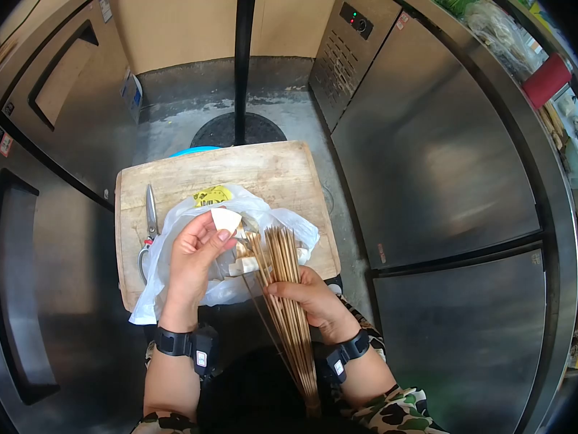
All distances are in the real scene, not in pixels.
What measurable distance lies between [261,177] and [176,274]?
0.30 meters

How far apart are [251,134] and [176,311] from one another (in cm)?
82.2

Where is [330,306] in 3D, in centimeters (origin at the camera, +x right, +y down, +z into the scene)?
(5.7, 11.9, 27.8)

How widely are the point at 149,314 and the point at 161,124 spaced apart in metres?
0.97

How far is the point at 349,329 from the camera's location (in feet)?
0.92

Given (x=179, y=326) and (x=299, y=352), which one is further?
(x=299, y=352)

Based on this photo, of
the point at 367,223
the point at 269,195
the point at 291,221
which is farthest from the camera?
the point at 367,223

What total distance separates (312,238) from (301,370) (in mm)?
242

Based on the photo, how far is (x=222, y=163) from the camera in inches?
18.82

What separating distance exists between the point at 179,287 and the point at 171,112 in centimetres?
96.9

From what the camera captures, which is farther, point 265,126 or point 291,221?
point 265,126

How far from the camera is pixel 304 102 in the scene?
3.511 ft

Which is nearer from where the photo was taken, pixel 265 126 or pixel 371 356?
pixel 371 356

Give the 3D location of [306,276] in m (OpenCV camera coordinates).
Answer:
(0.025, 0.082, 0.303)

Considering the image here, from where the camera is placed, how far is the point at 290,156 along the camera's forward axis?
1.703 ft

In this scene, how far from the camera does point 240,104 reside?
613 mm

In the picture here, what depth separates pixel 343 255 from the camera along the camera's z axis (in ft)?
2.88

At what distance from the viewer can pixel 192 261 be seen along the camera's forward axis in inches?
9.79

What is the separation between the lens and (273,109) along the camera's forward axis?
3.360 feet

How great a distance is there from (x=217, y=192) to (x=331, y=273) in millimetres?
287

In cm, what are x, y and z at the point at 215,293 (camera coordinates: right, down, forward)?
(-13.0, 13.5, 36.1)

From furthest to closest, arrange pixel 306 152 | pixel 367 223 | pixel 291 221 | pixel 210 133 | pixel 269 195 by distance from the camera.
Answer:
pixel 210 133, pixel 367 223, pixel 306 152, pixel 269 195, pixel 291 221

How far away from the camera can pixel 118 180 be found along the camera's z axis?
0.41 metres
